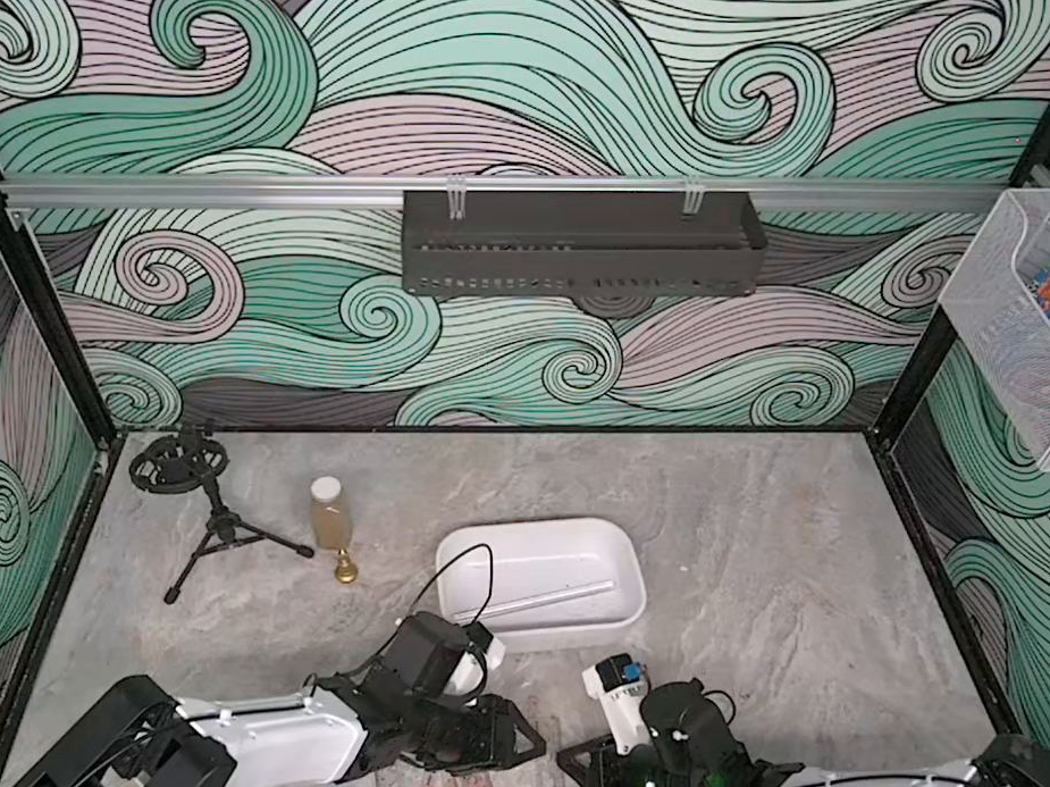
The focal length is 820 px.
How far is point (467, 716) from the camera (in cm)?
79.3
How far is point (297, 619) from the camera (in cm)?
103.0
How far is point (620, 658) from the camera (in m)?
0.824
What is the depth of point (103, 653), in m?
0.999
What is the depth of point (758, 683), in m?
0.972
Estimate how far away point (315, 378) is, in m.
1.235
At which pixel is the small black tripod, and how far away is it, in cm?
(177, 462), 87.4 cm
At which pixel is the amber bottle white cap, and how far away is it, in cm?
(332, 504), 103.6 cm
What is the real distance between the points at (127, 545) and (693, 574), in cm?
74.8
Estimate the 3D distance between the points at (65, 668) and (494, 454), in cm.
63.1
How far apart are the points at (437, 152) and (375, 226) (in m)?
0.123
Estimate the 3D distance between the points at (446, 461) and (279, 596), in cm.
31.8
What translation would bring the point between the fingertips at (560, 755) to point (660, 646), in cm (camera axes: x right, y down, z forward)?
13.5, -9.8, 11.0
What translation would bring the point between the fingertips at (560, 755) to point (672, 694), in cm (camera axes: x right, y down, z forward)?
8.1, -10.3, -15.5
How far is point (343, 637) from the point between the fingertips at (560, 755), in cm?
29.9
